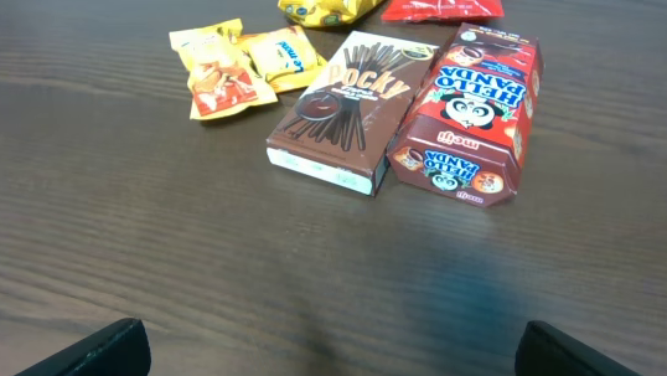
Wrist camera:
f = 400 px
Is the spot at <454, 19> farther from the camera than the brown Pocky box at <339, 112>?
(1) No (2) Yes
2
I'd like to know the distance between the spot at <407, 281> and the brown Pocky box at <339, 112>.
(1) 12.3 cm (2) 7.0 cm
1
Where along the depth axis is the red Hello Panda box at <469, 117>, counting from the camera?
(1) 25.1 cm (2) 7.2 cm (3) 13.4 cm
1
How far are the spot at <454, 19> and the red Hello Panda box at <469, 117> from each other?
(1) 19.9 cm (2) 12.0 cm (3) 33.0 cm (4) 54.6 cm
1
